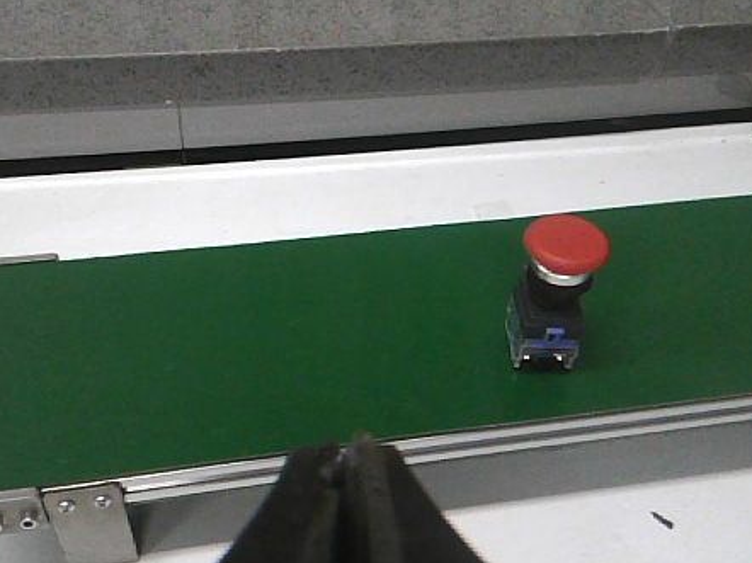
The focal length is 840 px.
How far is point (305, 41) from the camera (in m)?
0.594
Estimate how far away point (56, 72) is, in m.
0.574
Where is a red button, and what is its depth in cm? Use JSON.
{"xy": [565, 244], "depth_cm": 39.7}
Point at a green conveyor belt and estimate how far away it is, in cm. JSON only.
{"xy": [46, 373], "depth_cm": 41.6}
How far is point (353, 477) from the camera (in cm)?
10.0
